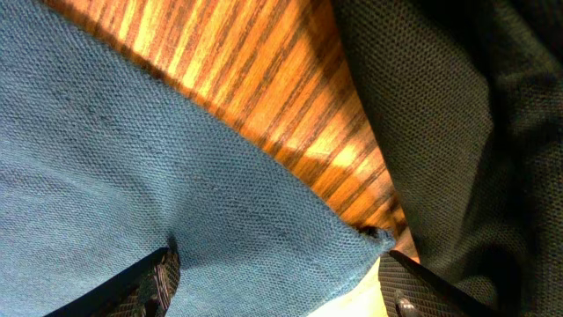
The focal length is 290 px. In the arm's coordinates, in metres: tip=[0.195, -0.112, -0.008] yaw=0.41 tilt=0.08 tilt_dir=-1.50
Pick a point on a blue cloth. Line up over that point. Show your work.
Blue cloth: at (129, 173)
Spot straight below the gripper: (278, 262)
Error right in the picture ≈ -0.043 m
Error up in the picture ≈ 0.032 m
Picture right, in the arm's axes = (cos(yaw), sin(yaw)) = (cos(0.41), sin(0.41)) = (0.917, 0.399)
Picture up, in the arm's axes = (-sin(yaw), cos(yaw)) = (-0.399, 0.917)
Move = error right · picture right + error up · picture up = -0.043 · (0.917, 0.399) + 0.032 · (-0.399, 0.917) = (-0.052, 0.012) m
New position = tip + move = (0.195, -0.112) + (-0.052, 0.012) = (0.143, -0.100) m
Length of the move = √((-0.052)² + 0.012²) = 0.053 m
Lined up to begin with (within 0.02 m)? 0.053 ≥ 0.02, so no
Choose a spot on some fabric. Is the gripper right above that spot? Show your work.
Fabric: at (454, 61)
Spot straight below the gripper: (278, 262)
Error right in the picture ≈ 0.037 m
Error up in the picture ≈ 0.065 m
Picture right, in the arm's axes = (cos(yaw), sin(yaw)) = (cos(0.41), sin(0.41)) = (0.917, 0.399)
Picture up, in the arm's axes = (-sin(yaw), cos(yaw)) = (-0.399, 0.917)
Move = error right · picture right + error up · picture up = 0.037 · (0.917, 0.399) + 0.065 · (-0.399, 0.917) = (0.008, 0.074) m
New position = tip + move = (0.195, -0.112) + (0.008, 0.074) = (0.203, -0.038) m
Length of the move = √(0.008² + 0.074²) = 0.074 m
Lined up (within 0.02 m)? 0.074 ≥ 0.02, so no
